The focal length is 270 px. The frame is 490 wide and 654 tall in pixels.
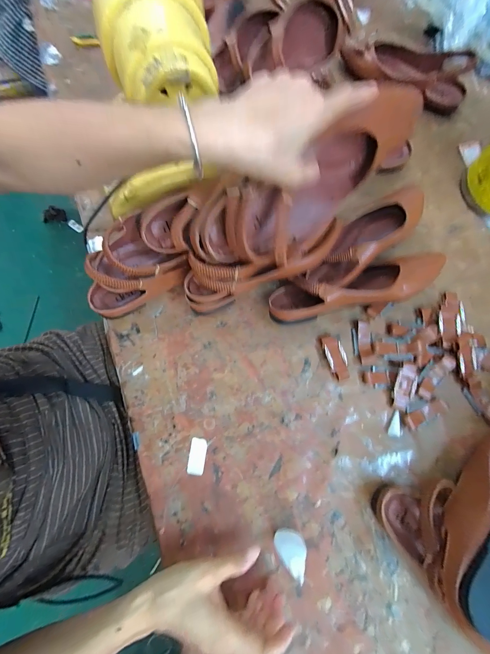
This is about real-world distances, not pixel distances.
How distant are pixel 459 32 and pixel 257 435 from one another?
0.770 m

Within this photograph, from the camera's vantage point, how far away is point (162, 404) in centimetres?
37.0

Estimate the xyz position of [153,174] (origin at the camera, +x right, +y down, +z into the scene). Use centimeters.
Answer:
(-12.5, -20.7, 37.0)

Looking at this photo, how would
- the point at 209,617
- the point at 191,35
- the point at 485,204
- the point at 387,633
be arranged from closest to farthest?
the point at 209,617 < the point at 191,35 < the point at 387,633 < the point at 485,204

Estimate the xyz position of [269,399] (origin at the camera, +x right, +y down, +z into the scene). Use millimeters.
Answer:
(33, 99, 374)

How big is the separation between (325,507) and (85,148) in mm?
455

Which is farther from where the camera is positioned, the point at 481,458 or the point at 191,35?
the point at 481,458

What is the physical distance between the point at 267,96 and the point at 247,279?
0.576 ft

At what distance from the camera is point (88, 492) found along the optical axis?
36.7cm

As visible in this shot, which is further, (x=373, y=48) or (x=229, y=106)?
(x=373, y=48)

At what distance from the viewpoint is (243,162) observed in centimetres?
22.0

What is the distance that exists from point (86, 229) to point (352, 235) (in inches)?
16.34

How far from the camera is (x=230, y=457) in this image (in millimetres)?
354

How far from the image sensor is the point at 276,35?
340 millimetres

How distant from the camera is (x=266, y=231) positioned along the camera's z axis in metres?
0.312

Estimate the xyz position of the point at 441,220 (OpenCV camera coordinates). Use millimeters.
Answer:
(325, -175, 450)

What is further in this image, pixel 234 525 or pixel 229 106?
pixel 234 525

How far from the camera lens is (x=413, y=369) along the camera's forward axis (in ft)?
1.230

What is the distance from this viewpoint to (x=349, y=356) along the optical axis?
15.26 inches

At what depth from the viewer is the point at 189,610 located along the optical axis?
0.256m

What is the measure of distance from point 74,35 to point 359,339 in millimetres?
759

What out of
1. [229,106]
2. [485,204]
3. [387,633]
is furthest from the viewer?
[485,204]

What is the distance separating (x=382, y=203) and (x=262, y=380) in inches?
12.40
